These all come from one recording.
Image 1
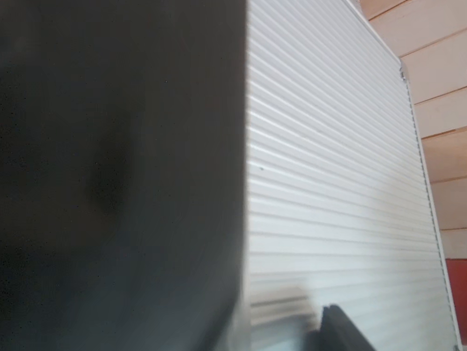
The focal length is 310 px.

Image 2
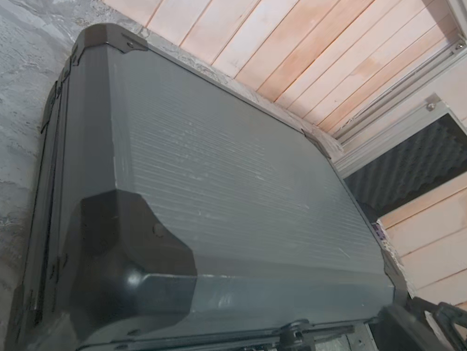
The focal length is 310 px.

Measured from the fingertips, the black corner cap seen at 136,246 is 2.3 in away.
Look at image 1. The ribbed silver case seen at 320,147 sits 2.6 in from the gripper's fingertips.
